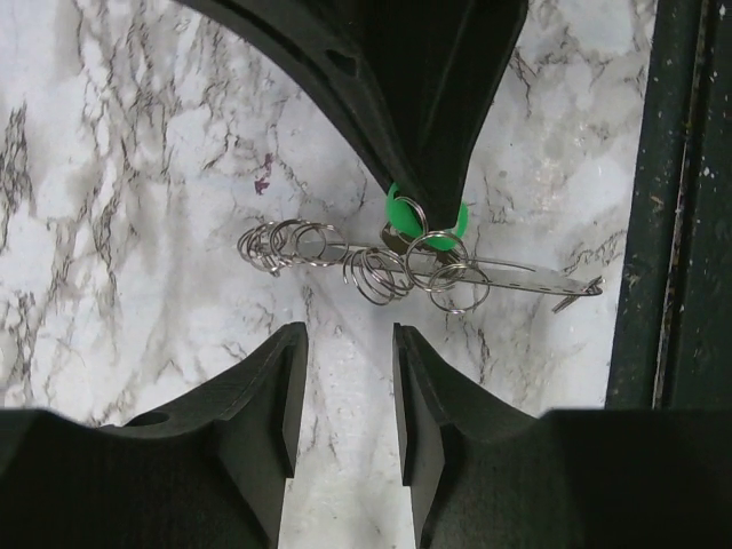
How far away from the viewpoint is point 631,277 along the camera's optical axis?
0.801 feet

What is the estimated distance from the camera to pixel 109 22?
0.928 ft

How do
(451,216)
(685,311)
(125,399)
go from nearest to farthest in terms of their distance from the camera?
(451,216)
(685,311)
(125,399)

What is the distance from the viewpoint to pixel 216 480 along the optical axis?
0.066 m

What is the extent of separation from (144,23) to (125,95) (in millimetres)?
47

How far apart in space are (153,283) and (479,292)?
195 mm

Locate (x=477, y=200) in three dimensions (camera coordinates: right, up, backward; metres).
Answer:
(0.061, 0.045, -0.252)

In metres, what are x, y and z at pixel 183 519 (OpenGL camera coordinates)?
(-0.025, -0.033, -0.060)

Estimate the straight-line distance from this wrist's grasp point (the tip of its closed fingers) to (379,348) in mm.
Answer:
110

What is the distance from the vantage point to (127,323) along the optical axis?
27.5 centimetres

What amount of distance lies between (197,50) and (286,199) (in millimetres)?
111

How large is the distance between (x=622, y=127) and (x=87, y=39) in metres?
0.330

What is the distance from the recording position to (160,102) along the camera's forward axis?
277 millimetres

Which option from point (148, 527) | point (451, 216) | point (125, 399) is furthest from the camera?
point (125, 399)

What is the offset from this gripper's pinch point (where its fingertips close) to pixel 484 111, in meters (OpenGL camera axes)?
(0.046, 0.076, -0.002)

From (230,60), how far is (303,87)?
0.535 feet

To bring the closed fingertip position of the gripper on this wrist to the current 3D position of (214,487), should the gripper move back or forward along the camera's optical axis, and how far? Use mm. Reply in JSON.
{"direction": "back", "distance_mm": 84}

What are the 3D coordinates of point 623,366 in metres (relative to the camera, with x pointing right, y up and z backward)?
(0.139, -0.047, -0.244)

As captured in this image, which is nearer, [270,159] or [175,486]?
[175,486]

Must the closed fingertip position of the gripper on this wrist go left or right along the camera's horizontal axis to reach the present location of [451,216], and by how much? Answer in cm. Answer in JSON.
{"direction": "right", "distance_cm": 3.7}

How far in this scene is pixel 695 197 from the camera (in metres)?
0.241

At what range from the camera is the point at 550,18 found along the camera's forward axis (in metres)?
0.251

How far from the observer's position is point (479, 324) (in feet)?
0.821

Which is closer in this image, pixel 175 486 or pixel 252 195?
pixel 175 486

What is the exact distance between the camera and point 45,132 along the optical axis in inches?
11.25

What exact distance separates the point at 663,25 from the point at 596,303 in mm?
159
